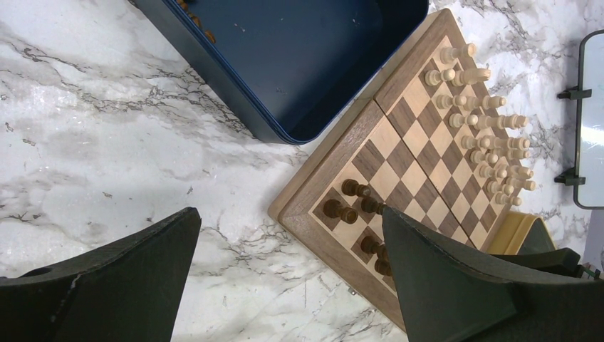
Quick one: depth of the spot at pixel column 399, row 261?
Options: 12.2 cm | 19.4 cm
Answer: 12.2 cm
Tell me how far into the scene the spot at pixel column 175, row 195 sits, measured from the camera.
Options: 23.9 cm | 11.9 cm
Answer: 23.9 cm
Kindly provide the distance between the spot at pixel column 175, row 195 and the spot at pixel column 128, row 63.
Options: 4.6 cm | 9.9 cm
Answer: 9.9 cm
